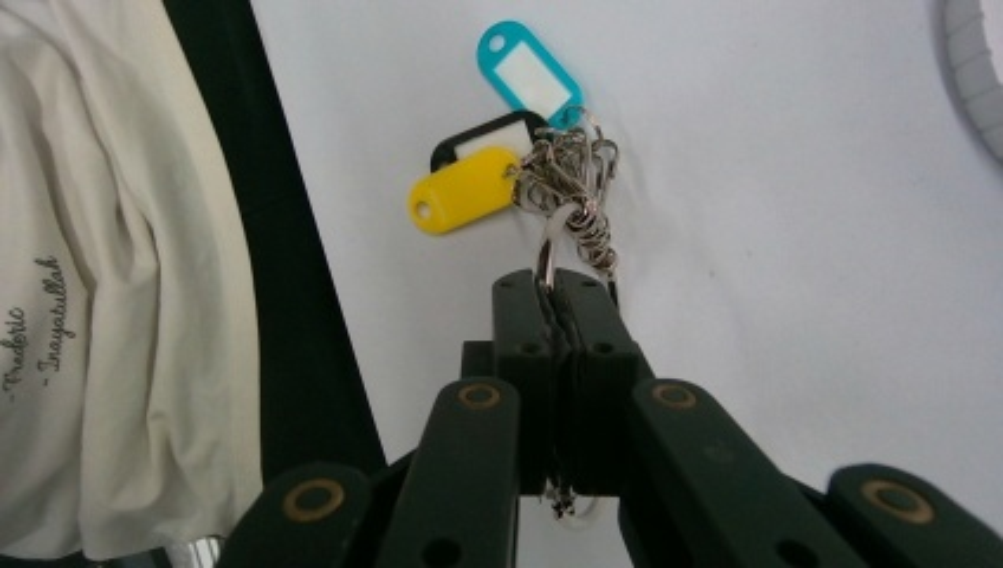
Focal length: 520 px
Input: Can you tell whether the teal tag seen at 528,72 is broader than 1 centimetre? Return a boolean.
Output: true
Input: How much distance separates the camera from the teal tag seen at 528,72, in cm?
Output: The camera is 18.3 centimetres from the teal tag seen at 528,72.
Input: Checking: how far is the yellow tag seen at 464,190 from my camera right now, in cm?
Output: The camera is 18.9 centimetres from the yellow tag seen at 464,190.
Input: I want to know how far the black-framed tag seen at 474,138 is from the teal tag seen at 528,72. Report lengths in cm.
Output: roughly 3.0 centimetres
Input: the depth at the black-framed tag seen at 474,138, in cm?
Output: I'd say 19.2 centimetres.
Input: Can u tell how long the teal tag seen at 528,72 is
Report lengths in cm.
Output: My estimate is 4.6 centimetres.
